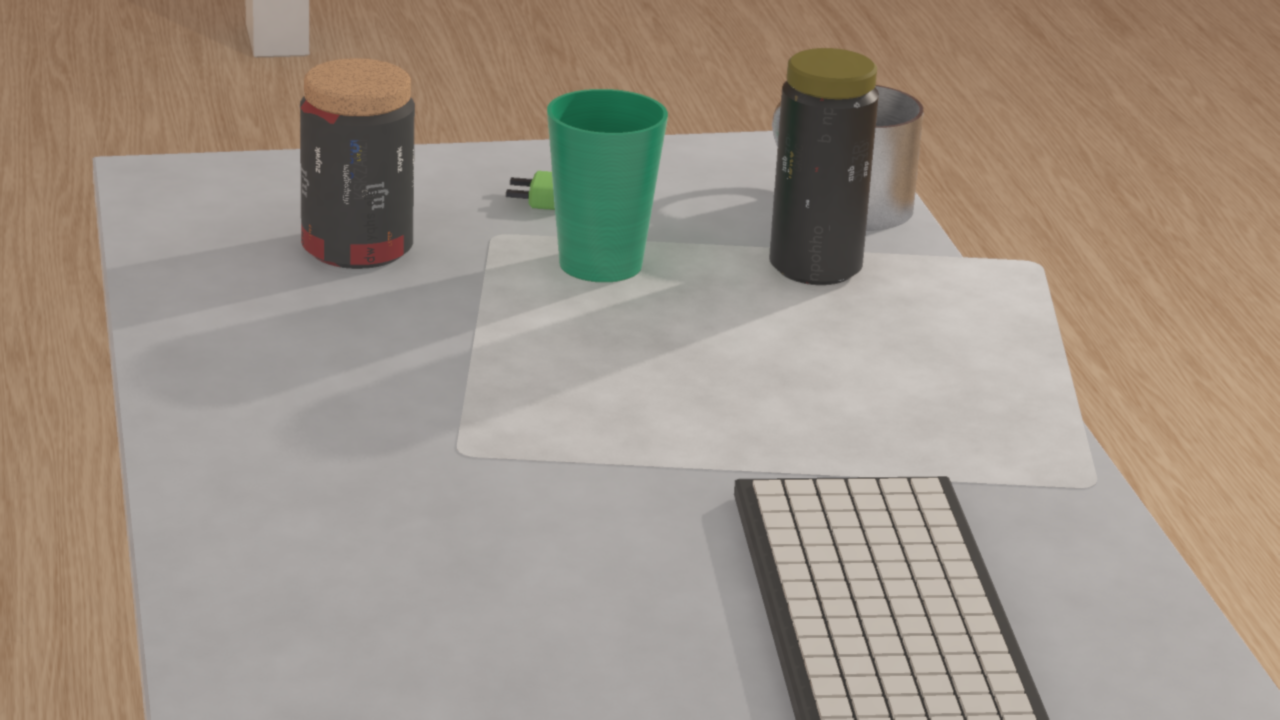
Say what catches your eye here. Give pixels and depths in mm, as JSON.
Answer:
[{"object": "jar", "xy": [824, 166], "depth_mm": 1881}]

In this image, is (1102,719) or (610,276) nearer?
(1102,719)

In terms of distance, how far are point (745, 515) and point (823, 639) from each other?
14.2 centimetres

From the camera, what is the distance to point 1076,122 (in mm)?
4122

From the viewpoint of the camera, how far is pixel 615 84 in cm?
417.1

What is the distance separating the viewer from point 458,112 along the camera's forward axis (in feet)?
13.266

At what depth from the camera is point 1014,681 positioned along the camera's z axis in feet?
4.817

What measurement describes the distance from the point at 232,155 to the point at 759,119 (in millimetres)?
2057

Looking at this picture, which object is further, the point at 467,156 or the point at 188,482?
the point at 467,156

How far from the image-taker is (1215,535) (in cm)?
305.8

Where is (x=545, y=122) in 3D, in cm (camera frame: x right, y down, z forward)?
(-13.6, -34.3, 402.5)

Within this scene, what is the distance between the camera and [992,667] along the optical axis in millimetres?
1479

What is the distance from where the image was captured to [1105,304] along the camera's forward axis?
3.570 metres

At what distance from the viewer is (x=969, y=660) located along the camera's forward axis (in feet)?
4.869

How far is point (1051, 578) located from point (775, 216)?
421mm

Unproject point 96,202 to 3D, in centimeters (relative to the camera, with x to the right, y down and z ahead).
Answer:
(-39.3, -11.4, 201.5)

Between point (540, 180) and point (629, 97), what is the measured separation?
0.131 metres

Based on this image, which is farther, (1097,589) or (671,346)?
(671,346)
